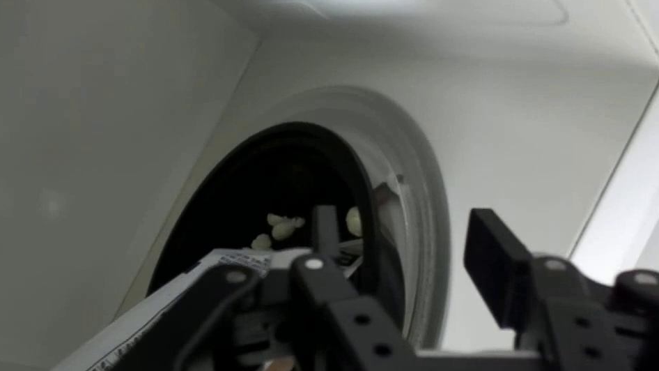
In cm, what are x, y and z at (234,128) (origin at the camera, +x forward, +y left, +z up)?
(42.9, 8.1, 4.8)

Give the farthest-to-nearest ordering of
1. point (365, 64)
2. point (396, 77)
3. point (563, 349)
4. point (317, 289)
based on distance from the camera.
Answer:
point (365, 64)
point (396, 77)
point (317, 289)
point (563, 349)

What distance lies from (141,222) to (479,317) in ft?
1.050

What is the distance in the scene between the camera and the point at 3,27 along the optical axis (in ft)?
1.164

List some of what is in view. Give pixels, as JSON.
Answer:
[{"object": "black bowl", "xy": [283, 171]}, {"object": "printed bag", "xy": [129, 335]}]

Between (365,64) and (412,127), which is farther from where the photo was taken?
(365,64)

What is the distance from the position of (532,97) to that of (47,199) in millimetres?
360

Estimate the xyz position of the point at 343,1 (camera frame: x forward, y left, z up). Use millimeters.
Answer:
(298, -8, 107)

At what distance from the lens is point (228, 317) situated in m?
0.105

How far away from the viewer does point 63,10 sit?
1.222 ft

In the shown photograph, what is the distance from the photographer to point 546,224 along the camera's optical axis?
0.706 feet

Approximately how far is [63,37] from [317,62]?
192mm

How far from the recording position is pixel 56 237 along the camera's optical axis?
40.9 cm

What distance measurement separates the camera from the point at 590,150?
0.698 ft

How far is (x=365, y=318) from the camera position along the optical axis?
0.321 ft

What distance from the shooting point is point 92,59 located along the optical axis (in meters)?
0.391

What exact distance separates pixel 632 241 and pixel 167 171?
35.3cm

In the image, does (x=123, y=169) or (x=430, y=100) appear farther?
(x=123, y=169)
